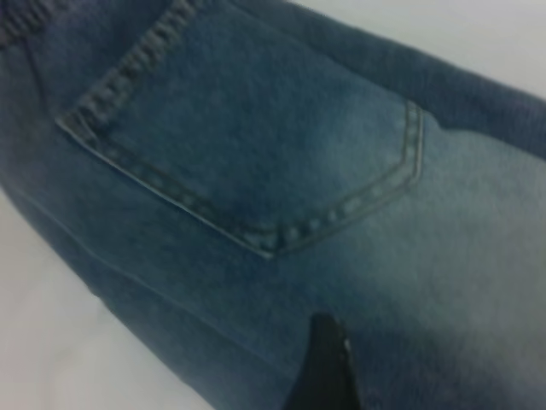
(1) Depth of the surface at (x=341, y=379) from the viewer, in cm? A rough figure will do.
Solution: 10 cm
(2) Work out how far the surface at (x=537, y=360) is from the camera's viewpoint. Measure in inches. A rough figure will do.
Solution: 7 in
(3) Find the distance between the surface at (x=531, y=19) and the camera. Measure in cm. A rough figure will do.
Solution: 26 cm
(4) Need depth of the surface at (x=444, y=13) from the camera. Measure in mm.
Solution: 267 mm
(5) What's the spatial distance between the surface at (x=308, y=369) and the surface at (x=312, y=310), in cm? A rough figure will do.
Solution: 10 cm
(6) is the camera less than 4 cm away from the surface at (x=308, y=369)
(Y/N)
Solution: N
